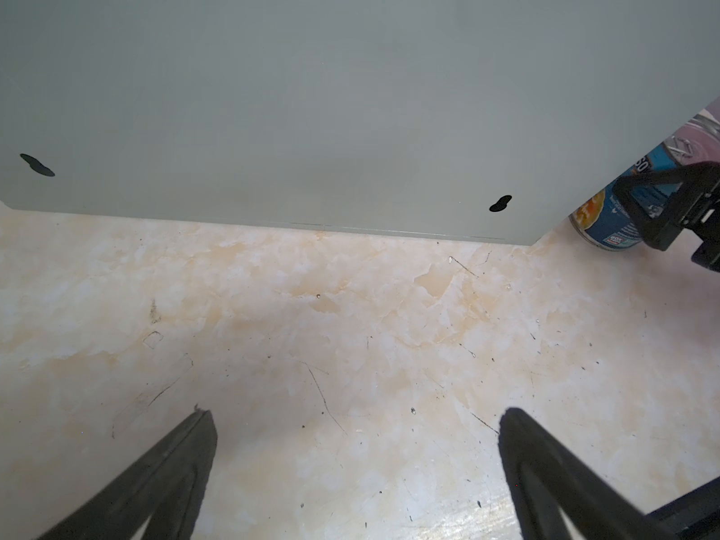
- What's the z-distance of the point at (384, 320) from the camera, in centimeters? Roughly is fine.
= 29
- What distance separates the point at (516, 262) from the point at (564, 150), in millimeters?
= 138
